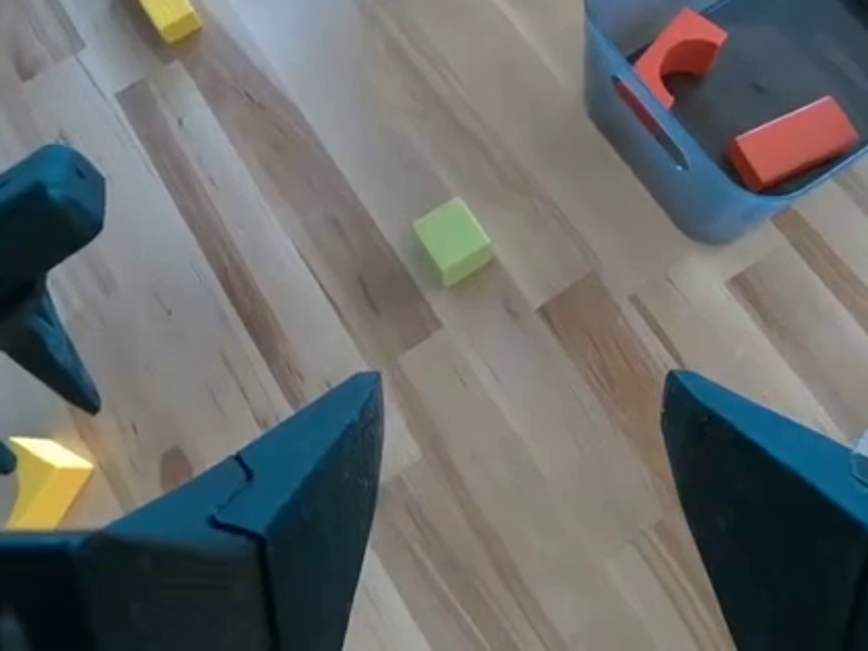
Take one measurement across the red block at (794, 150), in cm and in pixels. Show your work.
Physical size: about 3.2 cm
Endpoints: (780, 117), (804, 171)
Apparent size = sqrt((804 - 780)^2 + (171 - 117)^2) = 59 px
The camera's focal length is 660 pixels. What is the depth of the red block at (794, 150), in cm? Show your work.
Depth = focal length * physical size / apparent size = 660 * 3.2 / 59 = 35.8 cm
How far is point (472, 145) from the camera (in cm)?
37.9
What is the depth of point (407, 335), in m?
0.350
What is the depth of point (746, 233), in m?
0.361
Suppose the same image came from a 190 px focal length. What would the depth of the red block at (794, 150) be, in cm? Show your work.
Depth = focal length * physical size / apparent size = 190 * 3.2 / 59 = 10.3 cm
